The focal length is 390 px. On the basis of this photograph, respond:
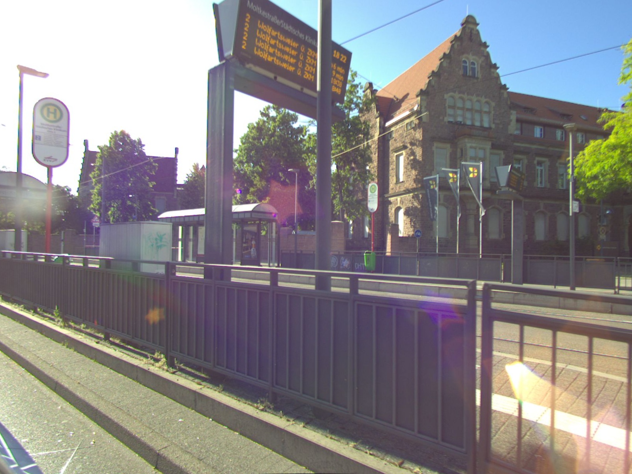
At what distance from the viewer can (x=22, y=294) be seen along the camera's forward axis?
689cm

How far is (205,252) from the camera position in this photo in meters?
3.45

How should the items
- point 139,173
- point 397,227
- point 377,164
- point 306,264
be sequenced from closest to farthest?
1. point 306,264
2. point 397,227
3. point 377,164
4. point 139,173

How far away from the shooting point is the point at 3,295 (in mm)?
7713

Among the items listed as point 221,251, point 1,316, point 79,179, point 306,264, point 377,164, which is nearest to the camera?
point 221,251

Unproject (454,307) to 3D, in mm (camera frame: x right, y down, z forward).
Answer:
(3397, 1672, 9714)

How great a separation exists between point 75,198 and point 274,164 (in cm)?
3462

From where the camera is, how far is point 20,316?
6224 mm

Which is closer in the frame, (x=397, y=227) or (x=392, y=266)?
(x=392, y=266)

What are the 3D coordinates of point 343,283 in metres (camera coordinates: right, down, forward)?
(0.94, 1.54, 13.62)

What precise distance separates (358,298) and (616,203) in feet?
134

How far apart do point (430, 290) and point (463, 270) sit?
239 cm

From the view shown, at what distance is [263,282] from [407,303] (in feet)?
23.8

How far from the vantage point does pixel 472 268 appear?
43.1ft

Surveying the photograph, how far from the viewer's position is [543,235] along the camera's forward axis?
37.6 meters

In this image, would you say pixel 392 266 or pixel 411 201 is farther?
pixel 411 201

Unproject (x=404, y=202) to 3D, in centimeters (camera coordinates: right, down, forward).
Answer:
(767, -288, 3435)

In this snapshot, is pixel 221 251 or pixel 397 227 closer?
pixel 221 251

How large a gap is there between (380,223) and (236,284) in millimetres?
24799

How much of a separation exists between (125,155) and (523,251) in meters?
49.8

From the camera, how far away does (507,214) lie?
3497 centimetres

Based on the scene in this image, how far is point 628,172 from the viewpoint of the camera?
21.2 metres

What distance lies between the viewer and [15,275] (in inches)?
283
